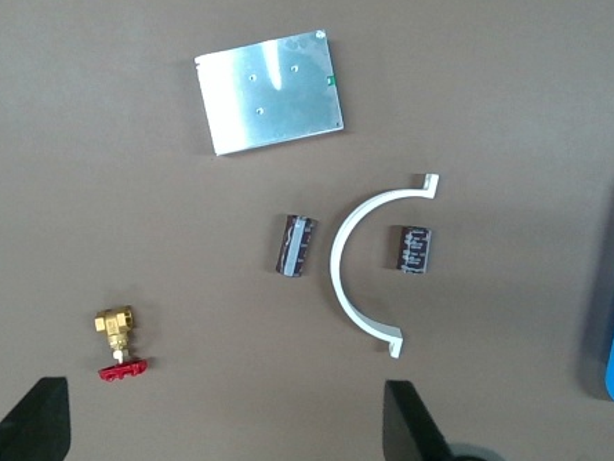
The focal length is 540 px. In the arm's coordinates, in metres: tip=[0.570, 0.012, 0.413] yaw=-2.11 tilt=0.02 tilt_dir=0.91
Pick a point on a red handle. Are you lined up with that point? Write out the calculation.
Red handle: at (124, 370)
Where the gripper would land: (257, 231)
Offset right in the picture ~ -0.146 m
Offset up in the picture ~ -0.147 m
Picture right, in the arm's axes = (cos(yaw), sin(yaw)) = (cos(-2.11), sin(-2.11)) = (-0.513, -0.858)
Picture up, in the arm's axes = (-sin(yaw), cos(yaw)) = (0.858, -0.513)
Move = offset right * picture right + offset up * picture up = -0.146 * (-0.513, -0.858) + (-0.147) * (0.858, -0.513) = (-0.051, 0.201) m
New position = tip + move = (0.570, 0.012) + (-0.051, 0.201) = (0.519, 0.213) m
Length of the move = sqrt((-0.051)**2 + 0.201**2) = 0.207 m
Lined up (within 0.02 m)? 0.207 >= 0.02, so no
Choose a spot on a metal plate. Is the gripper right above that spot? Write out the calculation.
Metal plate: at (269, 93)
Where the gripper would land: (257, 231)
Offset right in the picture ~ 0.016 m
Offset up in the picture ~ 0.142 m
Picture right, in the arm's axes = (cos(yaw), sin(yaw)) = (cos(-2.11), sin(-2.11)) = (-0.513, -0.858)
Picture up, in the arm's axes = (-sin(yaw), cos(yaw)) = (0.858, -0.513)
Move = offset right * picture right + offset up * picture up = 0.016 * (-0.513, -0.858) + 0.142 * (0.858, -0.513) = (0.114, -0.087) m
New position = tip + move = (0.570, 0.012) + (0.114, -0.087) = (0.684, -0.075) m
Length of the move = sqrt(0.114**2 + (-0.087)**2) = 0.143 m
Lined up (within 0.02 m)? 0.143 >= 0.02, so no
